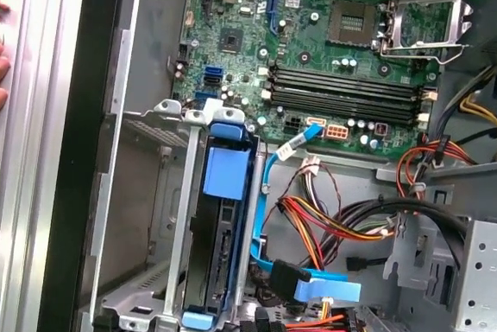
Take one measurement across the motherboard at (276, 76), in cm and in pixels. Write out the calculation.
Real size ~ 24.5 cm
Endpoints: (174, 76), (437, 76)
Apparent size = 437 - 174 = 263 px
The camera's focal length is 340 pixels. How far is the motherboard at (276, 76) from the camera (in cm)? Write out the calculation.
Distance = focal length * real size / apparent size = 340 * 24.5 / 263 = 31.7 cm
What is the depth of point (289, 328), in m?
0.166
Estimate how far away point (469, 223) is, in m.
0.179
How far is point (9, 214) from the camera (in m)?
0.361
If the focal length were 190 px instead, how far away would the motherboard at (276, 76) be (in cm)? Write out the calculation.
Distance = focal length * real size / apparent size = 190 * 24.5 / 263 = 17.7 cm
